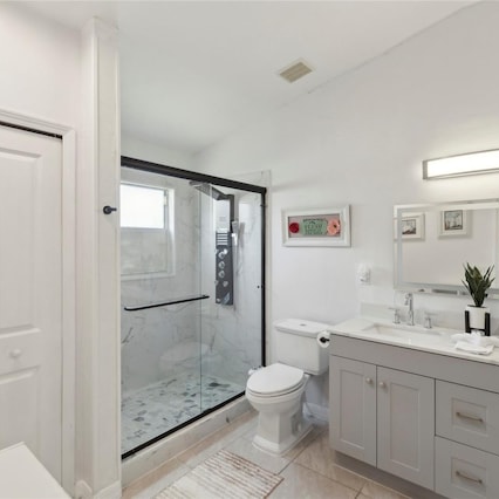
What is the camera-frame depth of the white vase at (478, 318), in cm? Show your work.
Edge pixels: (466, 312), (489, 312)
Physical size across the view ≈ 13.7 cm
Size in pixels = 489 - 466 = 23 px
Focal length ≈ 330 px
Depth = focal length · physical size / size in pixels = 330 · 13.7 / 23 = 196.6 cm
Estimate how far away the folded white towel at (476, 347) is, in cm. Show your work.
Edge pixels: (454, 346), (493, 351)
Physical size across the view ≈ 20.1 cm
Size in pixels = √((493 - 454)² + (351 - 346)²) = 39 px
Depth = focal length · physical size / size in pixels = 330 · 20.1 / 39 = 170.1 cm
